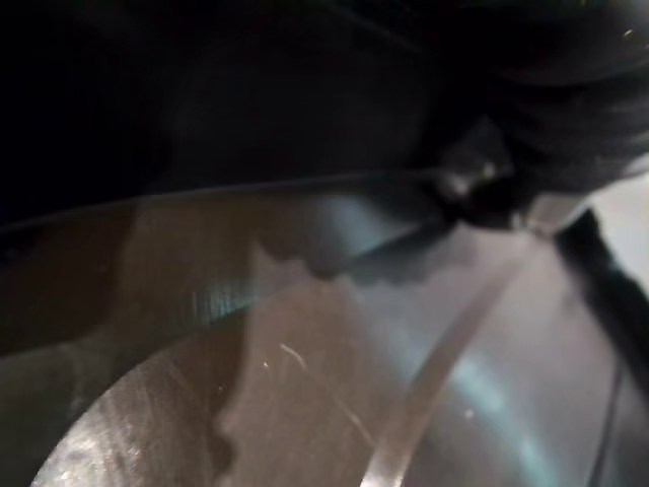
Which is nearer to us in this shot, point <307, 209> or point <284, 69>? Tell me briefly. Point <284, 69> is nearer.
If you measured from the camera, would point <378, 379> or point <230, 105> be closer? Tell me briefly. Point <230, 105> is in front.
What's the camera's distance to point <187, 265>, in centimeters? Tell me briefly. 6.6 cm, roughly.
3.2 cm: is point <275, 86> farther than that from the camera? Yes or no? yes
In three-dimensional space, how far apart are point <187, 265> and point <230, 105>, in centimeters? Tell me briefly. About 3.5 cm.
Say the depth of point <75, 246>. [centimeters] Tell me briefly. Point <75, 246> sits about 5.5 cm away.
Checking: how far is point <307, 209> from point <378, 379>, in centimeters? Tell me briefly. roughly 5.6 cm
